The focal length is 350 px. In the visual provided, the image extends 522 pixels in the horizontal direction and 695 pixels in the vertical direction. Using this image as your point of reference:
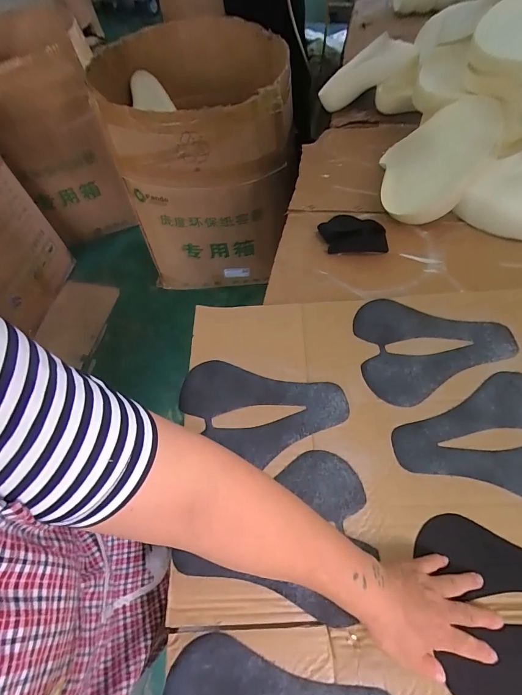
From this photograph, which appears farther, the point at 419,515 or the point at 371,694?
the point at 419,515

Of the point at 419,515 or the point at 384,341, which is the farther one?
the point at 384,341

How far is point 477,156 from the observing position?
27.42 inches

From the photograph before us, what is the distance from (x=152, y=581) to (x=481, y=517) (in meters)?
0.447

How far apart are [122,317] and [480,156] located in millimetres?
1453

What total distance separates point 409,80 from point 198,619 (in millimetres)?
1206

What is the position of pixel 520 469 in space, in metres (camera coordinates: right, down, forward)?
(0.345, 0.162, 0.469)

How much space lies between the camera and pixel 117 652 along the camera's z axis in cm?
42.0

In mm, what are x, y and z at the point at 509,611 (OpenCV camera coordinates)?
(279, 297, 396)

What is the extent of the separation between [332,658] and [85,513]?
357 millimetres

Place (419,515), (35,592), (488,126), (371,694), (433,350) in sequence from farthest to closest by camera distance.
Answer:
(488,126)
(433,350)
(419,515)
(371,694)
(35,592)

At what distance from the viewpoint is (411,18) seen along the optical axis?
129.7 centimetres

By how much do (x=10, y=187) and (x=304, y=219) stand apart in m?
1.214

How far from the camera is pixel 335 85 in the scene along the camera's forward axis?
1.017 meters

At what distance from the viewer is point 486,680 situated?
1.203ft

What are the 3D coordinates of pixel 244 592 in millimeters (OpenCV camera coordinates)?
(-19, 286, 412)

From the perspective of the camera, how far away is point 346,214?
799 mm

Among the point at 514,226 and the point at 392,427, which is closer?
the point at 392,427

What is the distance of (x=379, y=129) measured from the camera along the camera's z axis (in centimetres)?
95.7

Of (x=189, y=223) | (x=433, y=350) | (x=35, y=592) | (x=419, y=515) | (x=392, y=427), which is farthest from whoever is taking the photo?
(x=189, y=223)

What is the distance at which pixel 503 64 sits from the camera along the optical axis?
752mm

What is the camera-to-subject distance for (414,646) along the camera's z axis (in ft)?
1.103

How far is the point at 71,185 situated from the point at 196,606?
1.685 metres
